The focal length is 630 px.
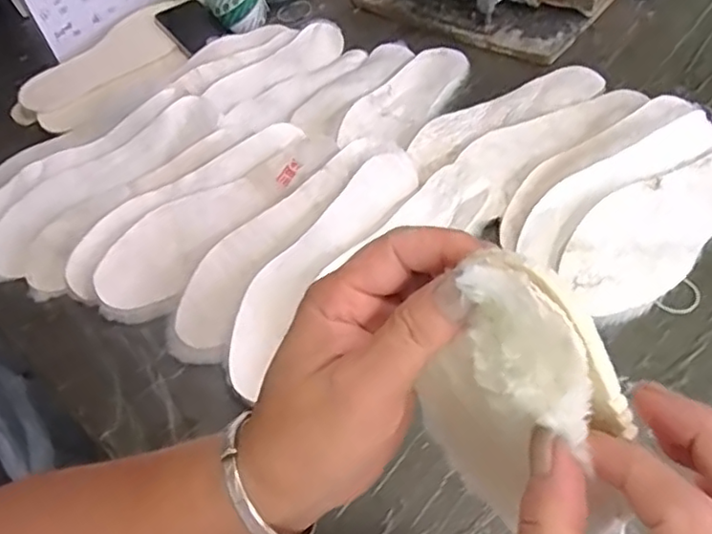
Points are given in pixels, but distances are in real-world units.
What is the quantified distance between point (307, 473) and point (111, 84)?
0.771 metres

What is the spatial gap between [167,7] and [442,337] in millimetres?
883

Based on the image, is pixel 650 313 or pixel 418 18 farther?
pixel 418 18

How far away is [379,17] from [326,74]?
0.571 ft

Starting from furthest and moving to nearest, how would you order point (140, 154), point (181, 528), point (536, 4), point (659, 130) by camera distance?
point (536, 4), point (140, 154), point (659, 130), point (181, 528)

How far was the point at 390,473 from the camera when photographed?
48.5 cm

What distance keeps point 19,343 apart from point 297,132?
0.354 meters

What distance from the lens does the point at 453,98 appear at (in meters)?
0.774

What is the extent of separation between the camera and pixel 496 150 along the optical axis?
0.662 m

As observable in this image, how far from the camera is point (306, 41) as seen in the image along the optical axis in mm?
851

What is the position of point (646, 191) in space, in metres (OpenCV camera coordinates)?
(0.274, -0.071, 0.586)

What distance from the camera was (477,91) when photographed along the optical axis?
0.786 m

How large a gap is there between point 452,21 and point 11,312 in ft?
2.179

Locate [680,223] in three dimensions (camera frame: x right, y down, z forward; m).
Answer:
(0.300, -0.041, 0.574)

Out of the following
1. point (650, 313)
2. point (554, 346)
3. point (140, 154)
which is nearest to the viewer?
point (554, 346)

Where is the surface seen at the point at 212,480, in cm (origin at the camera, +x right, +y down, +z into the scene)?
(-5.7, 8.6, 25.4)

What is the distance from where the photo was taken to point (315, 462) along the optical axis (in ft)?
0.732

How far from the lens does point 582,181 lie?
0.595 m

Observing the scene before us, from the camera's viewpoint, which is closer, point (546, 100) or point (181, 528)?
point (181, 528)

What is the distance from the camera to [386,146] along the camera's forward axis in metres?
0.656

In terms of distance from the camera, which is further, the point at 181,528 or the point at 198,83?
the point at 198,83

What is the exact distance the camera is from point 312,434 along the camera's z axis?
0.722ft

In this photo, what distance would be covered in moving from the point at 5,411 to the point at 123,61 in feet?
1.562
